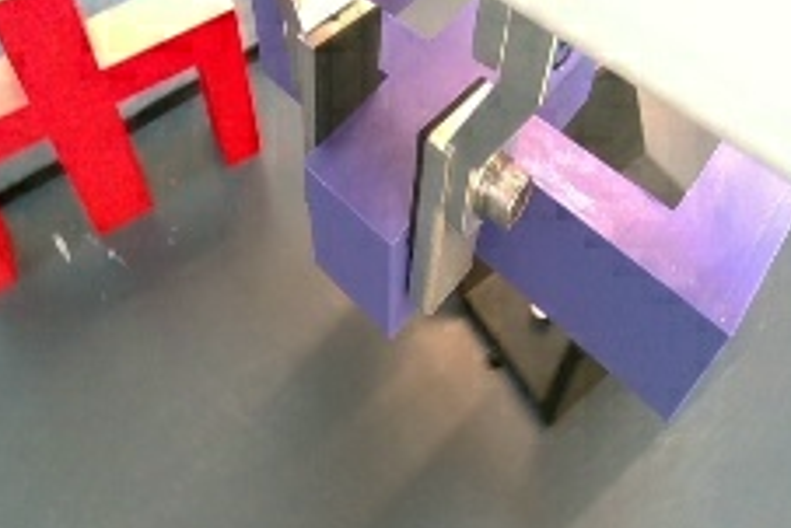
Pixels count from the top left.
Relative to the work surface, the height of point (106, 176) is 2.5 cm.
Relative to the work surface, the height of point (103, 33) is 6.7 cm.
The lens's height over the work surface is 21.7 cm.
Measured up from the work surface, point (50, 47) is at 8.1 cm.
